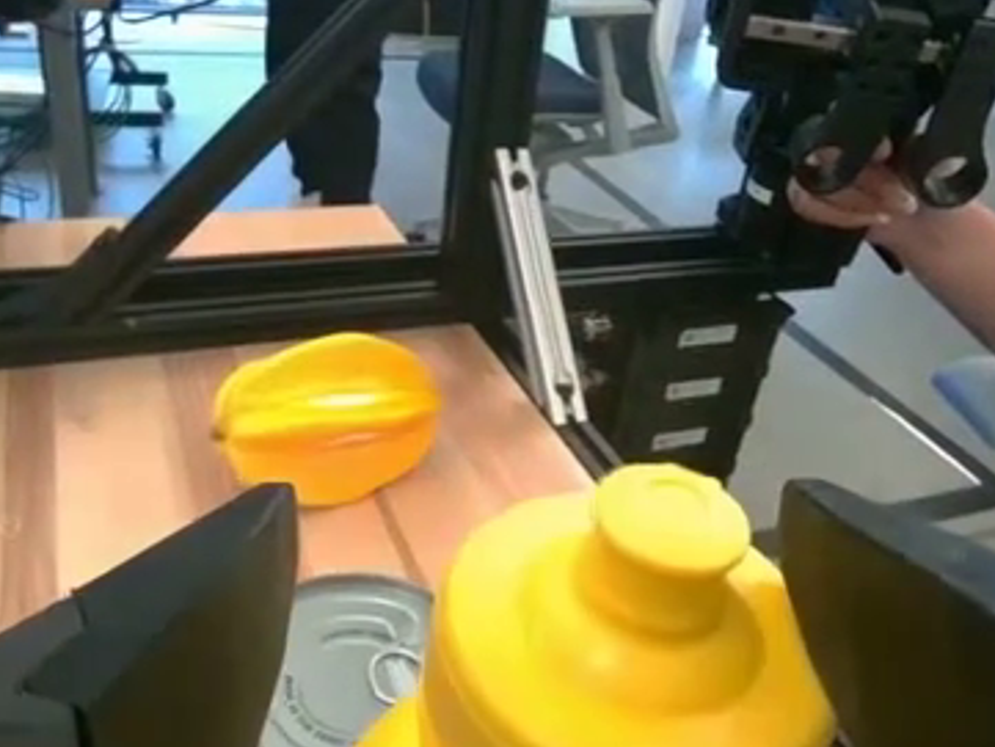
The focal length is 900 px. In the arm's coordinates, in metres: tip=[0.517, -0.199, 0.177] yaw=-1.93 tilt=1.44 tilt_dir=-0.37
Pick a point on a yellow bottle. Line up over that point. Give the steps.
Yellow bottle: pixel (607, 682)
Spot straight below the gripper: (550, 526)
Offset right in the image ~ 0.006 m
Offset up in the image ~ -0.020 m
Image right, in the arm's axes = (cos(yaw), sin(yaw)) = (cos(-1.93), sin(-1.93)) = (-0.352, -0.936)
Image up, in the arm's axes = (-sin(yaw), cos(yaw)) = (0.936, -0.352)
Move = offset right * image right + offset up * image up = 0.006 * (-0.352, -0.936) + (-0.020) * (0.936, -0.352) = (-0.021, 0.001) m
New position = tip + move = (0.517, -0.199) + (-0.021, 0.001) = (0.496, -0.198) m
Length of the move = sqrt((-0.021)**2 + 0.001**2) = 0.021 m
Already lined up (within 0.02 m)? 0.021 >= 0.02, so no
